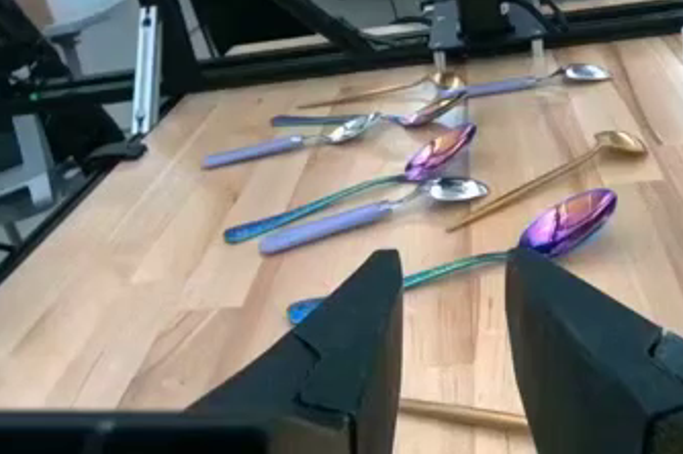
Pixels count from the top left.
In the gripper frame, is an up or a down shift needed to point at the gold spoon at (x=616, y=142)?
For pointing at the gold spoon at (x=616, y=142), the required vertical shift in the gripper frame is down.
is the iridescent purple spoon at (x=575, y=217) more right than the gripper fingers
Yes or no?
Yes.
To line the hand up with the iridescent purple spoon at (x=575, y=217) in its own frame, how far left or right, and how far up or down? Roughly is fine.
The alignment correction needed for the iridescent purple spoon at (x=575, y=217) in the end effector's frame is 9 cm right and 11 cm down.
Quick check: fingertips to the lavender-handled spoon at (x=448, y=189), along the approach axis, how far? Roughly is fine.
Approximately 34 cm.
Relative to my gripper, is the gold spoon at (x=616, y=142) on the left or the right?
right
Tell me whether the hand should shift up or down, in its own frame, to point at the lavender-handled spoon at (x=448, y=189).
For pointing at the lavender-handled spoon at (x=448, y=189), the required vertical shift in gripper coordinates is down.
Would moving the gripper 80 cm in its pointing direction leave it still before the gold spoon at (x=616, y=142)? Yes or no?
No.
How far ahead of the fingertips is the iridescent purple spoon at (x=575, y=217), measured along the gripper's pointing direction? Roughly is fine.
The iridescent purple spoon at (x=575, y=217) is 26 cm ahead.
